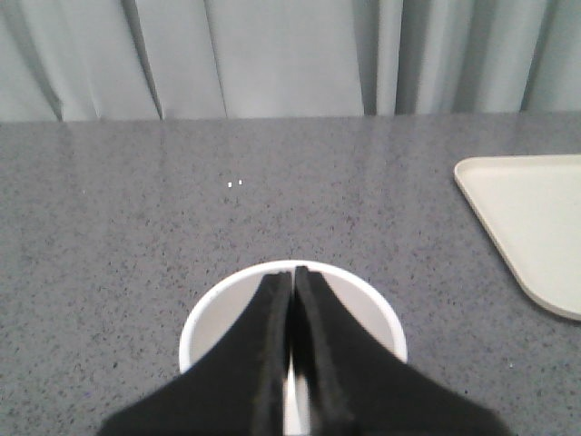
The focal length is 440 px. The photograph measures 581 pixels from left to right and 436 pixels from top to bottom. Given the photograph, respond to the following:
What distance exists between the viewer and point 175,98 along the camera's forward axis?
59.2 centimetres

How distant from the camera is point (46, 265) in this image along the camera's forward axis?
1.181 ft

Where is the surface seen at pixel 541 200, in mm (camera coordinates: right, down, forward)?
(234, 2, 419)

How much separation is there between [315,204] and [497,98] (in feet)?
1.140

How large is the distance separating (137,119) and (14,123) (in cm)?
16.5

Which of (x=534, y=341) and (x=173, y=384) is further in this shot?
(x=534, y=341)

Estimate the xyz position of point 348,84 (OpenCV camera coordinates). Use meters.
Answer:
(0.075, -0.150, 0.592)

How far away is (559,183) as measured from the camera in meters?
0.444

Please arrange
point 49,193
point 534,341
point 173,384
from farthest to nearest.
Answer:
point 49,193
point 534,341
point 173,384

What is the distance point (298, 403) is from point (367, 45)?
545 mm

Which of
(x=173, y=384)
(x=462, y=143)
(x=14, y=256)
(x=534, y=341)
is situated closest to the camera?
(x=173, y=384)

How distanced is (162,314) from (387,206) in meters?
0.223

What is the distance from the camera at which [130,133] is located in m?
0.571

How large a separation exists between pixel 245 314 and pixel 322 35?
51.3 cm

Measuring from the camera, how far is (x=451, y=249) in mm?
367

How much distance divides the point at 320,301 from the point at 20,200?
1.442 ft

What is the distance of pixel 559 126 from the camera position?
0.564 meters

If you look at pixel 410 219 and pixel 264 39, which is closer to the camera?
pixel 410 219

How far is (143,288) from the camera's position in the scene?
33.6 cm

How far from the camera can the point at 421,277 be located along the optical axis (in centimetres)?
33.9

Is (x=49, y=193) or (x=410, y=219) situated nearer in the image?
(x=410, y=219)

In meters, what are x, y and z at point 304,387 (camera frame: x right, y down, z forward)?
(0.003, 0.039, 0.091)

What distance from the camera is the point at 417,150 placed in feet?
1.702
